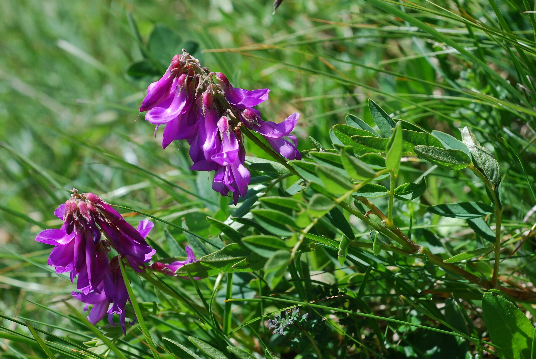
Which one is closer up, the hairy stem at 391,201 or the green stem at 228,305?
The hairy stem is closer.

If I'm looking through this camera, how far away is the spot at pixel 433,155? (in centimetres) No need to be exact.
It's 19 centimetres away.

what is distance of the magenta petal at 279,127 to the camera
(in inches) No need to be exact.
Maybe 8 inches.

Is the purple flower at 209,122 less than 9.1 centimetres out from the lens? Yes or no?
No.

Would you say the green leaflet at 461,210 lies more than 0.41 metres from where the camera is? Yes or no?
No.

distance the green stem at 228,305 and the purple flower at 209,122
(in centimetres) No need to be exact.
Best guess: 7 centimetres.

